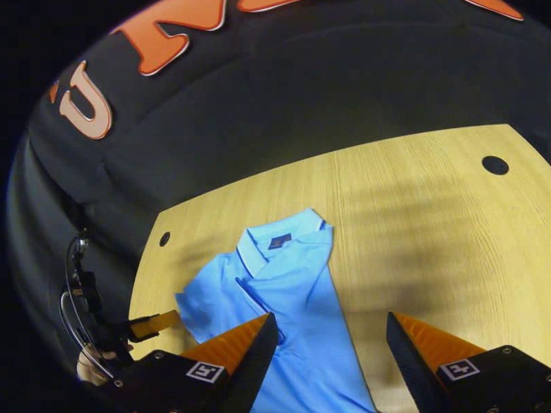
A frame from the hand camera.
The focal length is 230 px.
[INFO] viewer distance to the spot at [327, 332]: 9.3 inches.
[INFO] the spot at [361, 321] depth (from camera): 8.9 inches.
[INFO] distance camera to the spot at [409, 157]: 14.2 inches.
